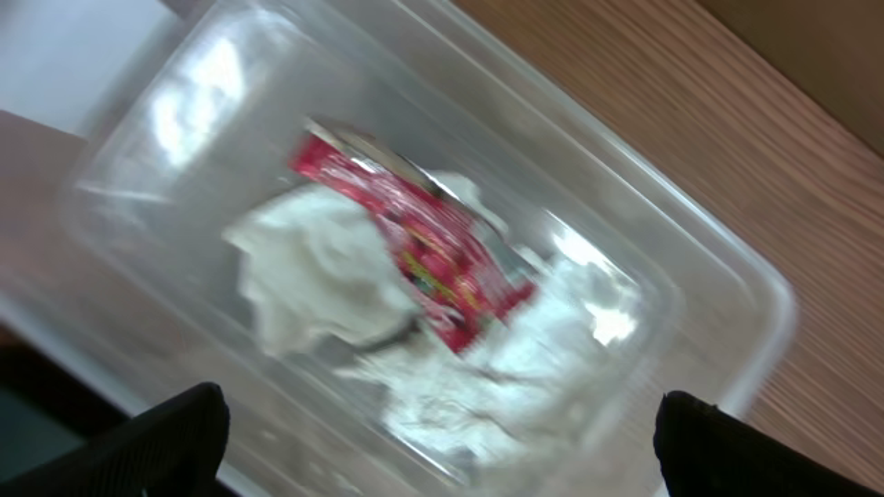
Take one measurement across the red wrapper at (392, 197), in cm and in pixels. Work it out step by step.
Physical span ≈ 12.4 cm
Opposite edges: (331, 126), (498, 319)
Span in the image = √((498 − 331)² + (319 − 126)²) = 255 px
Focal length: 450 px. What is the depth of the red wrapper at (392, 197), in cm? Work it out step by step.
Distance from the camera = focal length × physical span / span in the image = 450 × 12.4 / 255 = 21.9 cm
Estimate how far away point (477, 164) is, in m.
0.270
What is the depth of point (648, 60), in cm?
27.6
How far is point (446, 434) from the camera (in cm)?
24.7
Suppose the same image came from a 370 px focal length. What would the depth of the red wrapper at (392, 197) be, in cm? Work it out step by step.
Distance from the camera = focal length × physical span / span in the image = 370 × 12.4 / 255 = 18.0 cm
